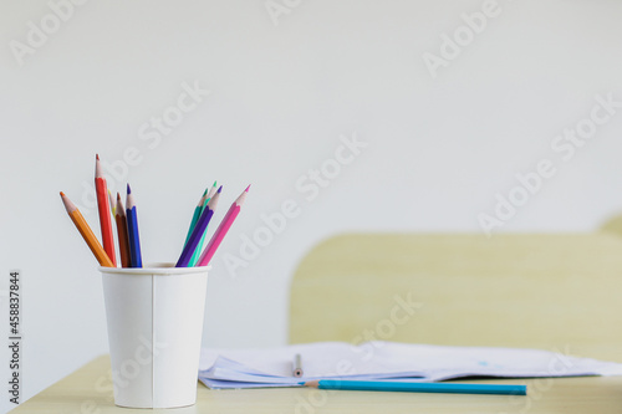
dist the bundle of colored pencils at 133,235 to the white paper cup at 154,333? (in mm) 70 mm
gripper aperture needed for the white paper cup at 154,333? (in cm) 6 cm
